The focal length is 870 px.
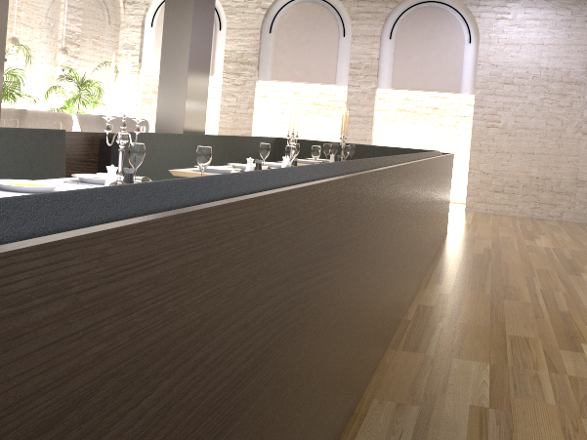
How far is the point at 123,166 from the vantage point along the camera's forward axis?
6.37 meters

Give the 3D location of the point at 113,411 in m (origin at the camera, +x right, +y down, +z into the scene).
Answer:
(-0.24, 0.25, 1.15)

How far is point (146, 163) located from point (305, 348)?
15.2ft

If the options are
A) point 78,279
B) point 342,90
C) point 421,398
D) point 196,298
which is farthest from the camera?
point 342,90

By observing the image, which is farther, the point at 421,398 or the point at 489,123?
the point at 489,123

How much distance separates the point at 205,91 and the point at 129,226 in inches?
332

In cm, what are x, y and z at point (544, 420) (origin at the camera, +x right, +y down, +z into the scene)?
(104, 83, 374)

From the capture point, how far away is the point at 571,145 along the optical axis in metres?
14.1

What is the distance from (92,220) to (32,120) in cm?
1034

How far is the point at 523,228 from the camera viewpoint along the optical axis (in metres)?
12.2

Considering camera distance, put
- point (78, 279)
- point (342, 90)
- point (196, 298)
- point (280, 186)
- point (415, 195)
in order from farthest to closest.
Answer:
point (342, 90) → point (415, 195) → point (280, 186) → point (196, 298) → point (78, 279)

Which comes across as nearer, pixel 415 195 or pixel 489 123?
pixel 415 195

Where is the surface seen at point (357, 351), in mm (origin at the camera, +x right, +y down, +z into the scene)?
(255, 522, 3523)

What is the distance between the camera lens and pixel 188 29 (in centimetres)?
876

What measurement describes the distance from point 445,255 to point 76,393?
7858mm

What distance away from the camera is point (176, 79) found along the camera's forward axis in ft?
29.0

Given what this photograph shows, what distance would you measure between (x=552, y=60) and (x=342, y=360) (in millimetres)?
11981

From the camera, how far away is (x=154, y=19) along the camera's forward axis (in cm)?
1557

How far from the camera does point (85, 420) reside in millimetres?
1068

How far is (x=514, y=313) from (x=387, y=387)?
2.28 metres

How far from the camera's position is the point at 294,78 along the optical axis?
1504 centimetres

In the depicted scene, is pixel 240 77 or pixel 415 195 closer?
pixel 415 195

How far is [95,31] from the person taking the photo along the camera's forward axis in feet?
47.0
